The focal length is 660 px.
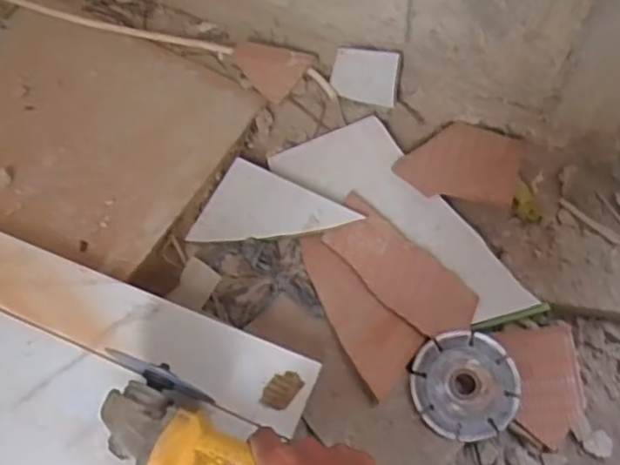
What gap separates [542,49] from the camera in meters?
0.601

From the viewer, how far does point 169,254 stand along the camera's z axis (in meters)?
0.719

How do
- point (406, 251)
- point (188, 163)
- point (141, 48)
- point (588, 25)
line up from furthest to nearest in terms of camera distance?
point (141, 48)
point (188, 163)
point (406, 251)
point (588, 25)

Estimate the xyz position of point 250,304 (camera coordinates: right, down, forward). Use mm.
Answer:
(-63, 76, 693)

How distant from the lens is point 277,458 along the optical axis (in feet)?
1.537

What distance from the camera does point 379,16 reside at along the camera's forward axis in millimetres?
683

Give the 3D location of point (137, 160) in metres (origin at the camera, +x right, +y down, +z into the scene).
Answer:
(-0.198, -0.082, 0.750)

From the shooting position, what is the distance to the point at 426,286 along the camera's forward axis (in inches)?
25.54

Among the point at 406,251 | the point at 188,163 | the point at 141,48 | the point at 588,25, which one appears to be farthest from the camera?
the point at 141,48

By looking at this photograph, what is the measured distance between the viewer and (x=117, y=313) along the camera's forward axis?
2.091 feet

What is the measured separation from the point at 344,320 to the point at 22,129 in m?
0.455

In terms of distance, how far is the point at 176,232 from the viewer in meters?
0.735

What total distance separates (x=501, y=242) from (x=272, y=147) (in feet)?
0.949

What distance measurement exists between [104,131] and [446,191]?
0.403 meters

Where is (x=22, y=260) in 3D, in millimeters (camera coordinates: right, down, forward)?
(-294, 29, 671)

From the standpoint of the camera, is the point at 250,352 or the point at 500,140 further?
the point at 500,140

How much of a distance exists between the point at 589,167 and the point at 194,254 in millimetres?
429

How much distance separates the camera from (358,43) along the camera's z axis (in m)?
0.732

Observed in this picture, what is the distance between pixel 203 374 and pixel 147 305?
0.092 metres

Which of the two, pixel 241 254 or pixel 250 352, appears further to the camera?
pixel 241 254

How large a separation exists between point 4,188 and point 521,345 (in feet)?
1.910

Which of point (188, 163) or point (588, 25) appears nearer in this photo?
point (588, 25)

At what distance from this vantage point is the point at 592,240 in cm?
63.7
